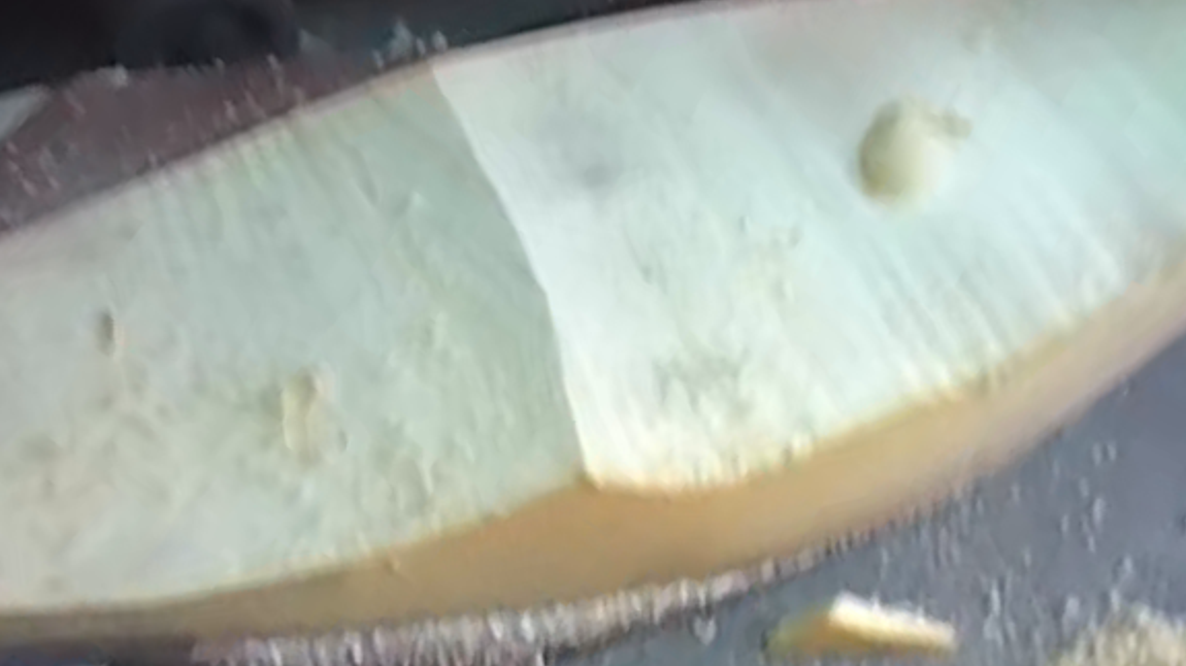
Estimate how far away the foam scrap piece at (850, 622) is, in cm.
55.6
